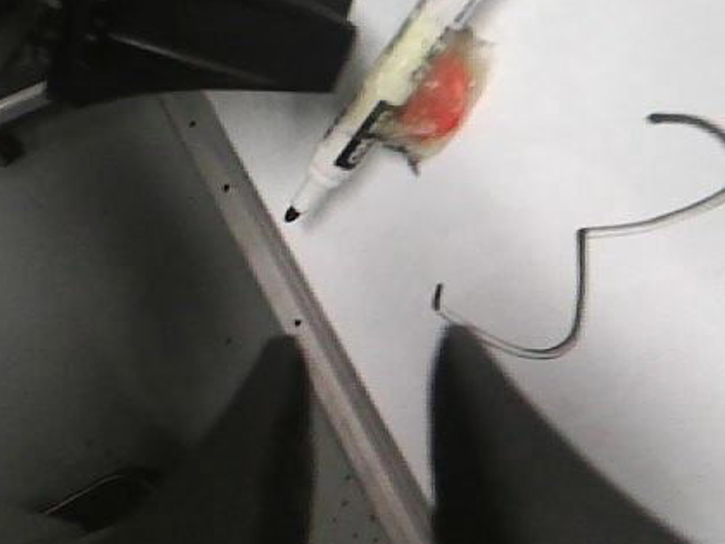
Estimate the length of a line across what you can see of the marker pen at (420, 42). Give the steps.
Physical size ≈ 1.3 cm
Endpoints: (401, 28), (436, 53)
Size in the image = √((436 - 401)² + (53 - 28)²) = 43 px
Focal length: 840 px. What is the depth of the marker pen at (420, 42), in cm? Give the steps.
Distance from the camera = focal length × physical size / size in the image = 840 × 1.3 / 43 = 25.4 cm
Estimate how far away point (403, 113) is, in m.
0.269
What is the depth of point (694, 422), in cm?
23.0
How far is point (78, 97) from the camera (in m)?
0.210
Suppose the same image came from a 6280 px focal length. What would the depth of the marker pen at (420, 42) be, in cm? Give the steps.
Distance from the camera = focal length × physical size / size in the image = 6280 × 1.3 / 43 = 189.9 cm
